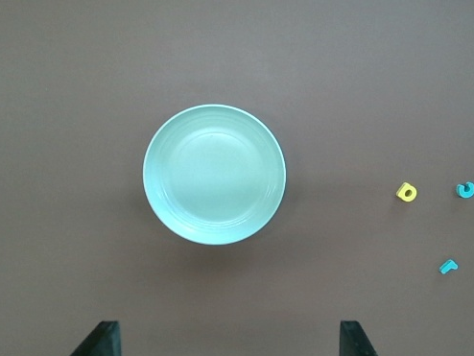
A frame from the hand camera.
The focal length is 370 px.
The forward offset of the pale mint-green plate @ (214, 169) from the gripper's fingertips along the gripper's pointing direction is 37.6 cm.
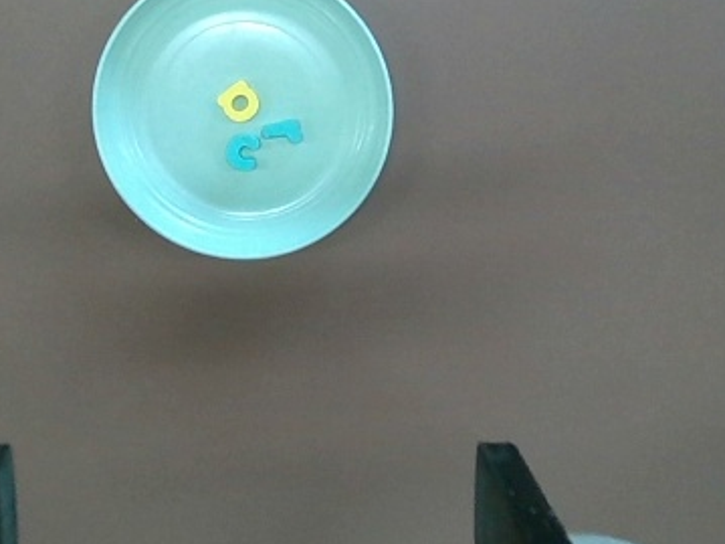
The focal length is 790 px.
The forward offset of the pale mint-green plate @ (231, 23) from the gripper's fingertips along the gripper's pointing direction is 37.1 cm.
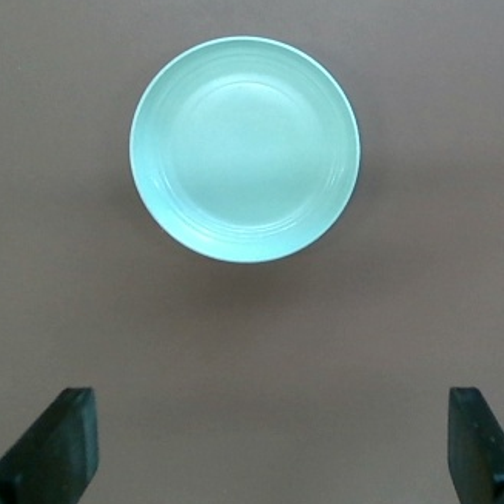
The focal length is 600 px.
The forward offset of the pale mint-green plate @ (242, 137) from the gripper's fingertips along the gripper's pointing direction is 37.4 cm.
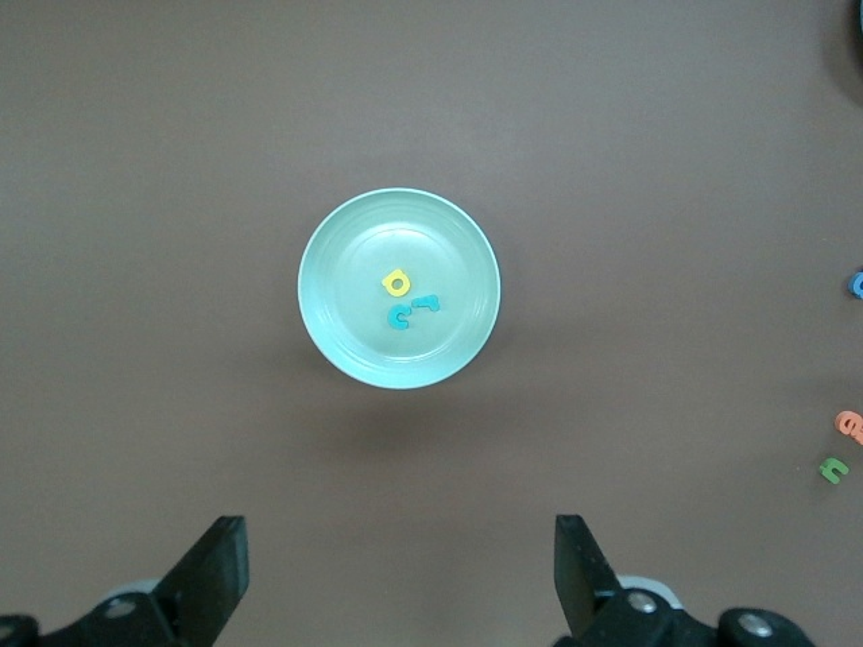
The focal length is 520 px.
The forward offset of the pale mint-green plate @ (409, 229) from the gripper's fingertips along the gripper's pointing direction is 36.7 cm.
